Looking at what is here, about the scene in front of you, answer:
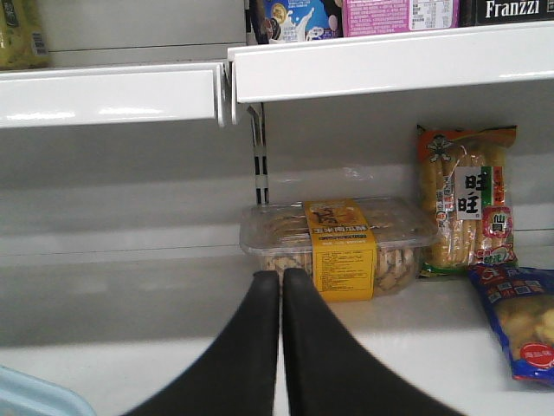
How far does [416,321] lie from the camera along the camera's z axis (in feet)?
1.62

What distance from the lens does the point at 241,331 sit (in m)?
0.08

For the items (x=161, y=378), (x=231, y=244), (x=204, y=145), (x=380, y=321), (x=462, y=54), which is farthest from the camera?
(x=231, y=244)

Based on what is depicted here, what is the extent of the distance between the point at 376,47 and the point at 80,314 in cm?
49.7

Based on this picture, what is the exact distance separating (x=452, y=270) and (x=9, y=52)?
593 mm

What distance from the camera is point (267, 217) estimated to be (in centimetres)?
58.9

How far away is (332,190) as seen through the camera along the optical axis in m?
0.64

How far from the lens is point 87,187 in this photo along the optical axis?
64.0 cm

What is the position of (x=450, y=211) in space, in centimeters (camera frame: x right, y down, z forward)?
(22.8, 2.3, 56.9)

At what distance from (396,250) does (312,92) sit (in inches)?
12.52

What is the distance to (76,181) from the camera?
2.089 ft

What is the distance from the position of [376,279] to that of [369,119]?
22.7cm

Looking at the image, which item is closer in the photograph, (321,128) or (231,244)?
(321,128)

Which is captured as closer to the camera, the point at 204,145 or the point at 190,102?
the point at 190,102

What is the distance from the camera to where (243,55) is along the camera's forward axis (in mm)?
235

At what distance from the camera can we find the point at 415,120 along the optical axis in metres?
0.60

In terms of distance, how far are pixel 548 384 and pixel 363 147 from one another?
13.96 inches

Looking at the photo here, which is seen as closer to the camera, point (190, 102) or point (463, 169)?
point (190, 102)

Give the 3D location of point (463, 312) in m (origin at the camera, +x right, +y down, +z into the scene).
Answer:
(0.217, 0.139, 0.504)

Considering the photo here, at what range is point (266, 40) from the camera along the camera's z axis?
0.46 m

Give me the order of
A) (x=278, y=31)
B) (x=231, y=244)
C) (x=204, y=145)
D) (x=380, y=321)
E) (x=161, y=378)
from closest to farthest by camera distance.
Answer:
(x=278, y=31) → (x=161, y=378) → (x=380, y=321) → (x=204, y=145) → (x=231, y=244)

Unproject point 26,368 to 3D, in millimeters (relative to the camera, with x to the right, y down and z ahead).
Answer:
(-266, 186, 455)

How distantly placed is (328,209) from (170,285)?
24.6cm
